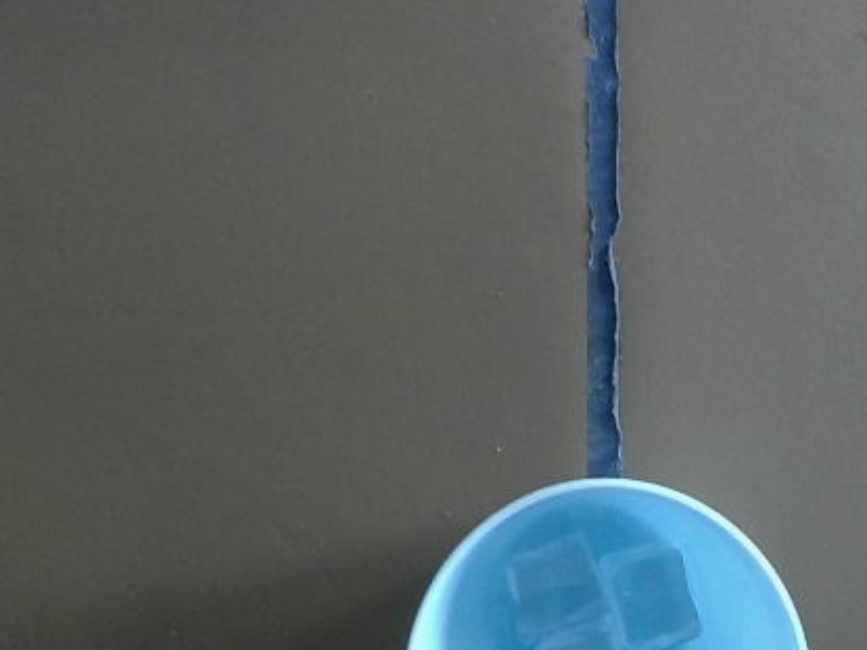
**Question:** How much jaw opening does the ice at x=646, y=577 require? Roughly is fine.
**Answer:** around 2 cm

**Question:** The ice at x=646, y=577 — depth? Roughly is fine.
**Answer:** around 26 cm

